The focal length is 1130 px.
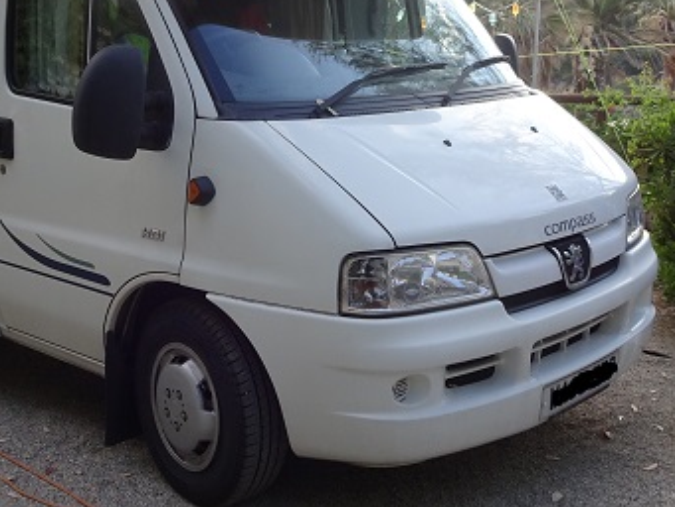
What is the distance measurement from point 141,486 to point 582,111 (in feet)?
17.4

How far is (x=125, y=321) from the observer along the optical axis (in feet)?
14.2

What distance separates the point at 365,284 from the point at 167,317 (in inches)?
35.2

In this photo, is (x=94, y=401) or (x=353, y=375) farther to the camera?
(x=94, y=401)

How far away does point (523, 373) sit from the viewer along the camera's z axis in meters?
3.86

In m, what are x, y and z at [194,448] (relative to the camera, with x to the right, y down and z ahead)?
(-0.51, 0.69, 4.12)

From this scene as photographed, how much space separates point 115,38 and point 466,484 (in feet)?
7.06

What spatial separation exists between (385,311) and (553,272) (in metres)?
0.71

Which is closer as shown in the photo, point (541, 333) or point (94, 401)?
point (541, 333)

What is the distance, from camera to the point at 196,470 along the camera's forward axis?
4142 millimetres

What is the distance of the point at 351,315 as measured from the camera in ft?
11.8

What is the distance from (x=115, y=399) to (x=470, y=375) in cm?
143

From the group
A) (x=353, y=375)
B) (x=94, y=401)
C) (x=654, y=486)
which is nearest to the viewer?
(x=353, y=375)

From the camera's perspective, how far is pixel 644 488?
4.38 metres

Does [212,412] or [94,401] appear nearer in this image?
[212,412]

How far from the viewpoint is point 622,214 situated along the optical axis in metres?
4.48

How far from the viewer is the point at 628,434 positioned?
486 cm

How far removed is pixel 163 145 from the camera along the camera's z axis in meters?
3.99

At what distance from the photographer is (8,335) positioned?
4.93 meters

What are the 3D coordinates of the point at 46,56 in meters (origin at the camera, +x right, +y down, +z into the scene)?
(-1.18, -0.80, 4.50)

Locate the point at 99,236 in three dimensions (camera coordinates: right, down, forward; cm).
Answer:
(-91, -7, 430)

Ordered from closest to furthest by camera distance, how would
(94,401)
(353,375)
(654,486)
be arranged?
(353,375) < (654,486) < (94,401)

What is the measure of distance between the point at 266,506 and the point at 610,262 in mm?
1579
